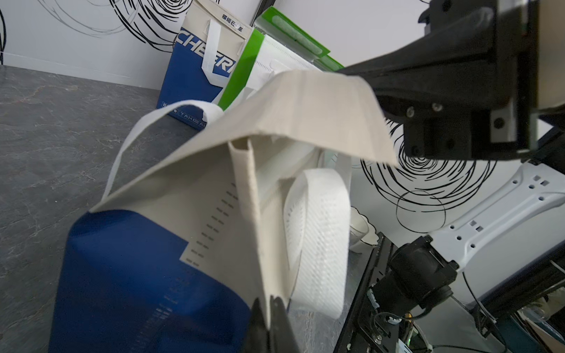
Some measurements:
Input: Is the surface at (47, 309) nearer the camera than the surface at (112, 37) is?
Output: Yes
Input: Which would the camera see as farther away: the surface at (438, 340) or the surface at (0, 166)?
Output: The surface at (438, 340)
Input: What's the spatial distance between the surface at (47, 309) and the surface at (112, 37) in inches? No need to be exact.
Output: Around 23in
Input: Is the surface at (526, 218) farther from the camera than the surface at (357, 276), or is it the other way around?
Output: The surface at (357, 276)
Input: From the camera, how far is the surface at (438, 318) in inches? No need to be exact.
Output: Around 22in
